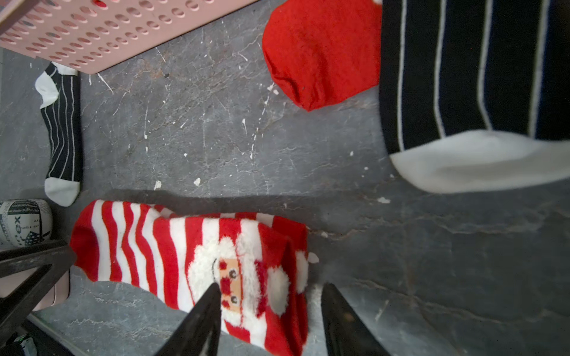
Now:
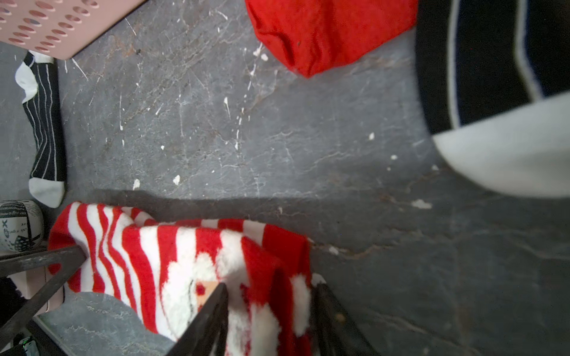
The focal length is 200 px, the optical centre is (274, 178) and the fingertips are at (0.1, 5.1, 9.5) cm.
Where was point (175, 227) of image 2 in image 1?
[201, 218]
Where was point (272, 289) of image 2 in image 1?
[282, 258]
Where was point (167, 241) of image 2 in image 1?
[194, 229]
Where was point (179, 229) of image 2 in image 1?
[204, 219]
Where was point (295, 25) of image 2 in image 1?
[301, 76]
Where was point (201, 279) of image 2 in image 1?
[223, 256]
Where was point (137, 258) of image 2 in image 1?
[164, 245]
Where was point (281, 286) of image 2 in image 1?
[288, 258]
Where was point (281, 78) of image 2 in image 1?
[288, 108]
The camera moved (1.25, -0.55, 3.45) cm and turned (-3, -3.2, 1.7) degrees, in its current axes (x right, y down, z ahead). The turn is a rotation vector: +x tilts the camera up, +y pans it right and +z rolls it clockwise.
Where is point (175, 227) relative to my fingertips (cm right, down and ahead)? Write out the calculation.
Same point in image 1: (201, 218)
Lens distortion: small
Without the rotation = (201, 218) rotated by (3, 3.2, -1.7) degrees = (215, 209)
Disparity in x = 215 - 175 = 40 px
Pixels from centre = 215 - 274 = -59 px
Depth = (focal length * move right - pixels from centre * move ahead) / disparity = (200 * 1.25 - (-59) * 3.45) / 40 = (250 - (-203.55)) / 40 = 453.55 / 40 = 11.3 cm
Right of the camera: about -5.6 cm
Down from the camera: about 2.6 cm
Offset = (right, down, depth) - fingertips = (-5.6, 2.6, 11.3) - (0.1, 5.1, 9.5) = (-5.7, -2.5, 1.8) cm
Would the fingertips close on that exact spot? no
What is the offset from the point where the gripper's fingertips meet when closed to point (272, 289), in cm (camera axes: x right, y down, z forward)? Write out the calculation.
Same point in image 1: (282, 258)
Lens distortion: small
Without the rotation = (282, 258) rotated by (3, 3.2, -1.7) degrees = (295, 246)
Disparity in y = 246 - 289 = -43 px
Pixels from centre = 246 - 178 = 68 px
Depth = (focal length * move down - pixels from centre * move ahead) / disparity = (200 * (-0.55) - 68 * 3.45) / (-43) = (-110 - 234.6) / (-43) = -344.6 / (-43) = 8.0 cm
Right of the camera: about -0.1 cm
Down from the camera: about 4.2 cm
Offset = (right, down, depth) - fingertips = (-0.1, 4.2, 8.0) - (0.1, 5.1, 9.5) = (-0.2, -0.9, -1.5) cm
Would the fingertips close on that exact spot? maybe
